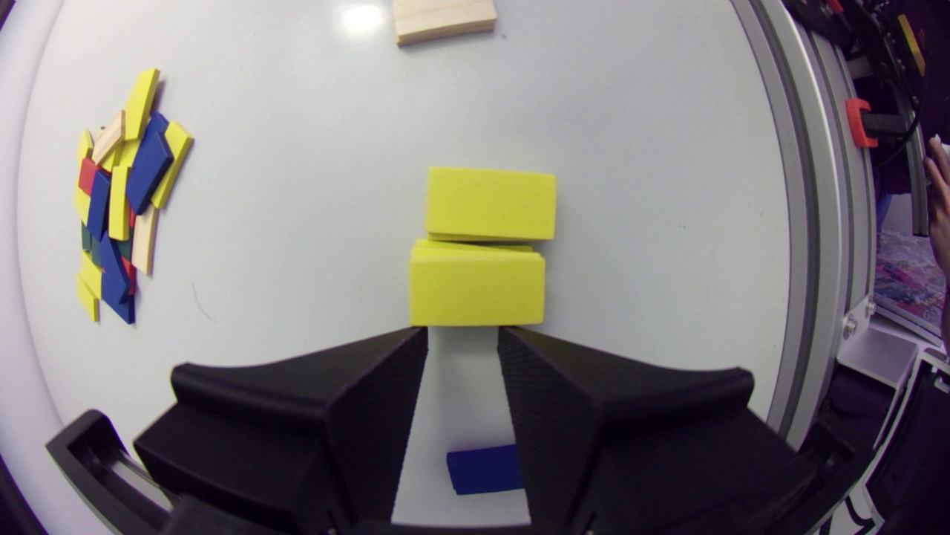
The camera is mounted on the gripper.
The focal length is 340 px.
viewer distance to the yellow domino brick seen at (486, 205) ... 106 mm.
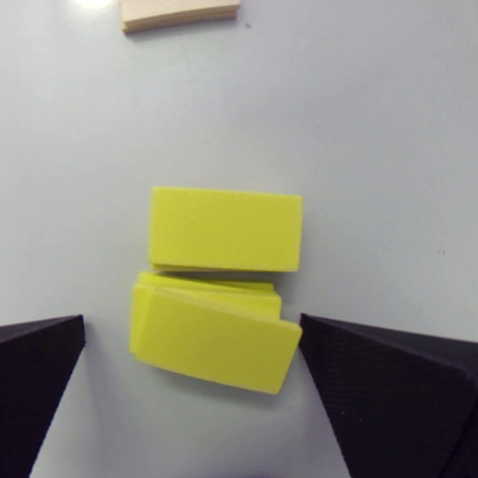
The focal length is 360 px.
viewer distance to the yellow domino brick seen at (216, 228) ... 97 mm.
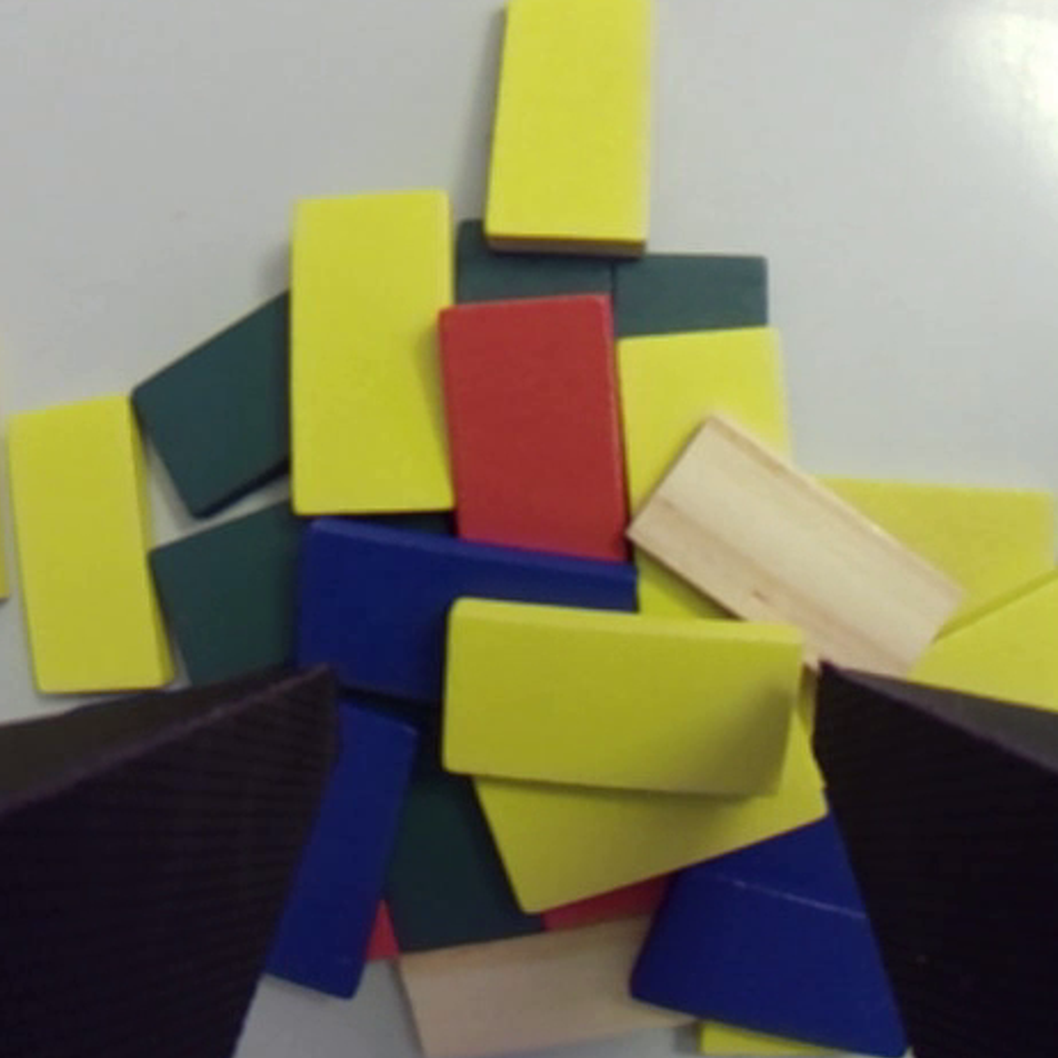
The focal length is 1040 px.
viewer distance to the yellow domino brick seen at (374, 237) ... 132 mm.
